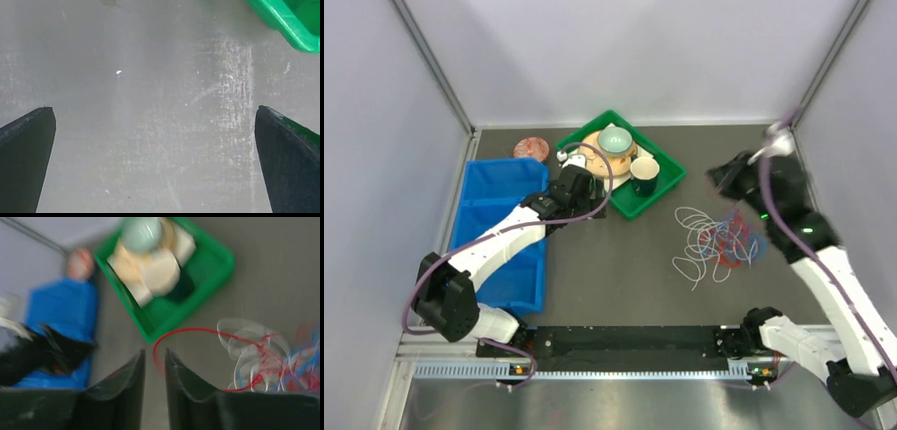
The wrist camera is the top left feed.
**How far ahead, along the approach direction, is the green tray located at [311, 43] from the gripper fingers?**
3.0 inches

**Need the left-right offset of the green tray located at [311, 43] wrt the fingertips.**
4.0 inches right

